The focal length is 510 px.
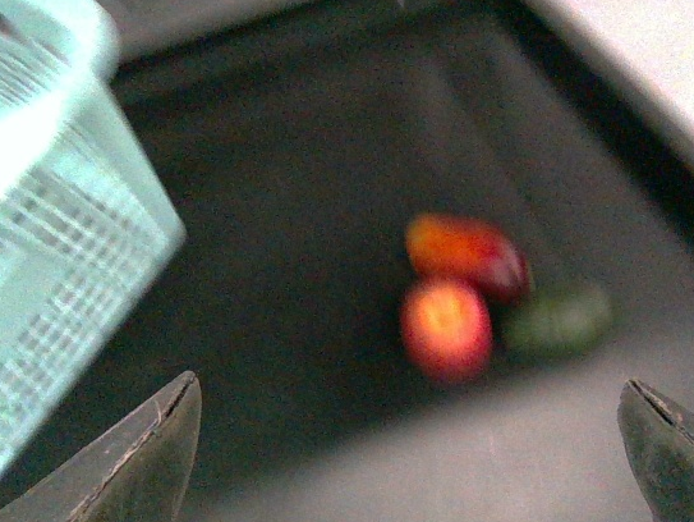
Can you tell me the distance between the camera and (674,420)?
0.081m

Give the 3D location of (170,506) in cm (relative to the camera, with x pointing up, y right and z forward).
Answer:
(-4.2, -3.0, 8.7)

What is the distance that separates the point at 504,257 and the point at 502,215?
0.310 feet

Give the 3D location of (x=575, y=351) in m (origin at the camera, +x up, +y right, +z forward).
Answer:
(-0.068, 0.171, 0.372)

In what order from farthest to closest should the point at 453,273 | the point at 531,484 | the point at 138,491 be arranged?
the point at 453,273 → the point at 531,484 → the point at 138,491

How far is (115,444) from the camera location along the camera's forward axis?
0.076m

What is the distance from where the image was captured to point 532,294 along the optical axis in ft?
1.327

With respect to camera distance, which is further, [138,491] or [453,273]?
[453,273]

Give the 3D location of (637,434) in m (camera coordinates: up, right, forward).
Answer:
(-0.032, 0.054, 0.090)

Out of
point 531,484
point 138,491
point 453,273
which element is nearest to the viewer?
point 138,491

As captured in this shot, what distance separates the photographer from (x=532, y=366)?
0.376m

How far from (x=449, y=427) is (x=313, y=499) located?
11.4 cm

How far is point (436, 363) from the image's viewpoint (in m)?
0.380

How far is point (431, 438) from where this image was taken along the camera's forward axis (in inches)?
14.71

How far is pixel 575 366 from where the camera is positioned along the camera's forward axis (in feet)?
1.208

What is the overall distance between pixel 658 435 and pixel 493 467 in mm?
296

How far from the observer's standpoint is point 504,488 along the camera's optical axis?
34.3cm

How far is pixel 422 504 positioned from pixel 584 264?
0.240m

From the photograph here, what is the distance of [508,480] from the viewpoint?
0.344 meters

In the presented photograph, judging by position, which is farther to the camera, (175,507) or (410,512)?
(410,512)

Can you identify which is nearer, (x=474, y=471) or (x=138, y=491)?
(x=138, y=491)

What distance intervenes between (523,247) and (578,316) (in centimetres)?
9.7
